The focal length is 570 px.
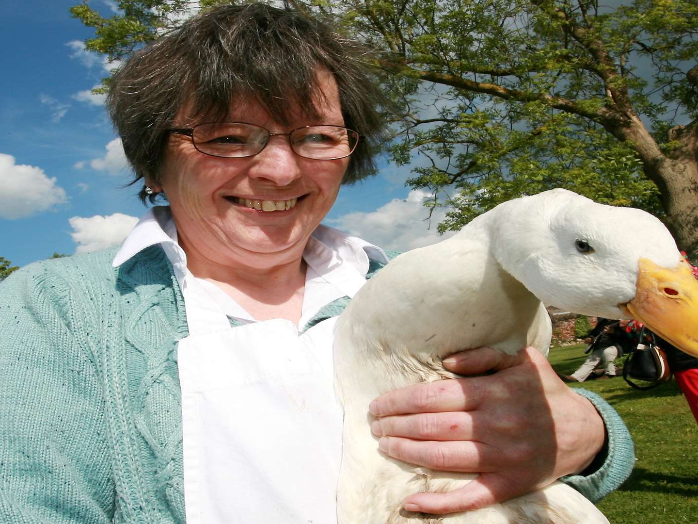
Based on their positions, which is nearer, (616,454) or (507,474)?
(507,474)

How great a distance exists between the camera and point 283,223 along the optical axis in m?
1.73

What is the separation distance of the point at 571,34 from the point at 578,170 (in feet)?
13.1

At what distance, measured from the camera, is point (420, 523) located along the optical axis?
125 cm

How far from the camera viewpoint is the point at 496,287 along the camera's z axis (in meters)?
1.19

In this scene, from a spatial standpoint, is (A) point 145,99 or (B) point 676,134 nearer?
(A) point 145,99

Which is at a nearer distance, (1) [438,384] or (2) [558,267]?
(2) [558,267]

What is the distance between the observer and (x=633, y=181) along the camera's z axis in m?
7.48

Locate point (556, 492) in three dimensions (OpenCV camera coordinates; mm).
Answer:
(493, 548, 1332)

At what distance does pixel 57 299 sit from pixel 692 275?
1.37 m

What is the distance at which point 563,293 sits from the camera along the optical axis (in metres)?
1.03

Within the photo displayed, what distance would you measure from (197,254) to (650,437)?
710 cm

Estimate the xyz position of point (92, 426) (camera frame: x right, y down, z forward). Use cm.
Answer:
(-55, 35, 127)

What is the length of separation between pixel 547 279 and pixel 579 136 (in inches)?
343

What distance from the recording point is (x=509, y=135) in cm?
854

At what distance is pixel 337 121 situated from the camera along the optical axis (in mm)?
1758

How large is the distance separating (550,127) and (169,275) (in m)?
7.49

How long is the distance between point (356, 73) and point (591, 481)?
1.39m

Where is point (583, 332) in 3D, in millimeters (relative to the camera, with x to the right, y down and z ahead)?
(9919, 2965, 23621)

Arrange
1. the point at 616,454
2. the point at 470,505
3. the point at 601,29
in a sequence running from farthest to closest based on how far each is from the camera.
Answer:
the point at 601,29 → the point at 616,454 → the point at 470,505

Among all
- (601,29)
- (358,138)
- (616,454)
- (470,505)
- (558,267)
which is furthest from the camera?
(601,29)

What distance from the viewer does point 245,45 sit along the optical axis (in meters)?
1.59

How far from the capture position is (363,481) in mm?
1327
